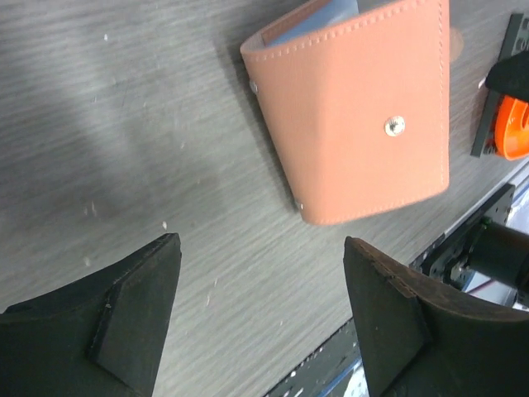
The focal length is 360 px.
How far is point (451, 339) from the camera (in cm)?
6.4
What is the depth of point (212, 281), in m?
0.193
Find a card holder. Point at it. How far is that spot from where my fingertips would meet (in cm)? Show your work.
Where the fingertips would meet: pixel (259, 243), depth ≈ 14.9 cm
Card holder: pixel (350, 82), depth ≈ 14.7 cm
Forward = object depth − fingertip depth = 14.7 − 14.9 = -0.2 cm
Right of the fingertips ≈ 3.8 cm
Down from the fingertips ≈ -6.7 cm
Straight-line distance = √(forward² + right² + down²) = √((-0.2)² + 3.8² + (-6.7)²) = 7.7 cm
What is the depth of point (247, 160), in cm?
17.9
